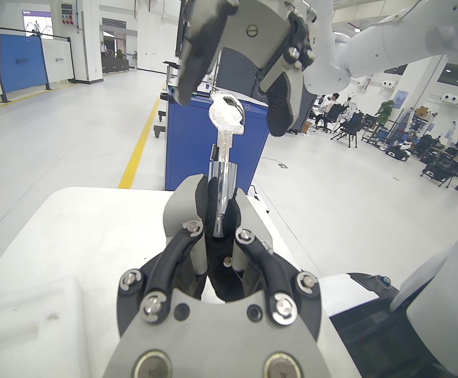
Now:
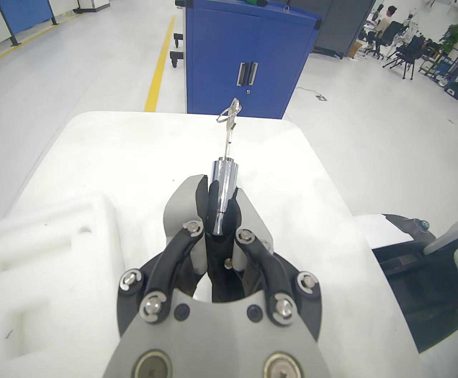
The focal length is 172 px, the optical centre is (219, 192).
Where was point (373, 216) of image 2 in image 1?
[338, 276]
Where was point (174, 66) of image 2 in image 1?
[157, 137]
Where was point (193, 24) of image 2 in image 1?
[174, 115]
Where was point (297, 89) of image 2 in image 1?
[263, 159]
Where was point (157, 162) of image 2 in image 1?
[131, 240]
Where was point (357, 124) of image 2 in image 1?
[315, 186]
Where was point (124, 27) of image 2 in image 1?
[114, 100]
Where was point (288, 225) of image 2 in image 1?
hidden
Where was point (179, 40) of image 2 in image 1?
[163, 116]
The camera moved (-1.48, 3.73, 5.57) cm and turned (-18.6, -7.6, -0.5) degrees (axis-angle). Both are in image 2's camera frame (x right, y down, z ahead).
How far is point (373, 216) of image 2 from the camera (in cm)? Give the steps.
Same point in image 1: (338, 276)
Lens distortion: too large to triangulate
Depth by eye ≈ 68.0 cm
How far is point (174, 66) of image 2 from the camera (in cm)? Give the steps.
Same point in image 1: (157, 137)
Lens distortion: small
With the camera's turn undone = (157, 137) rotated by (18.6, 7.6, 0.5) degrees = (174, 69)
Shift in y = 69 - 66 = 3 px, too small to triangulate
Depth by eye ≈ 211.3 cm
